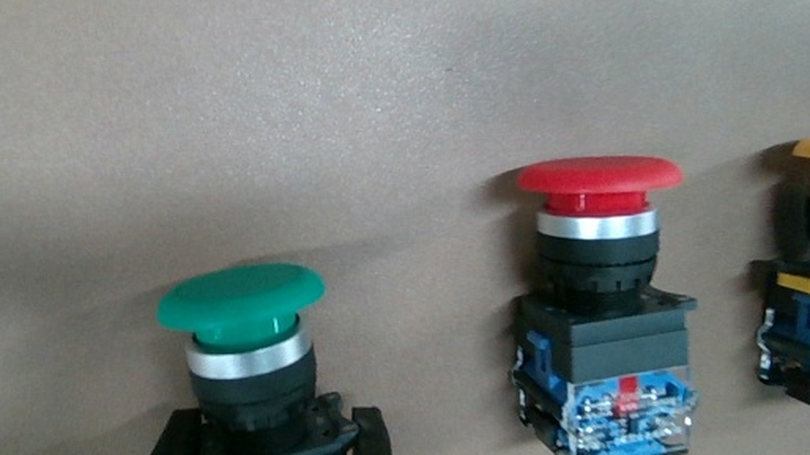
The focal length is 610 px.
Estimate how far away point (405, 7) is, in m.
0.161
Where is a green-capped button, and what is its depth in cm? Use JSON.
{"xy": [240, 309], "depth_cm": 12.8}
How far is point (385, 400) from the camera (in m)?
0.170
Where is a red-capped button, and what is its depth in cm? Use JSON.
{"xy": [607, 184], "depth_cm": 14.3}
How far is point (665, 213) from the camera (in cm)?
17.8
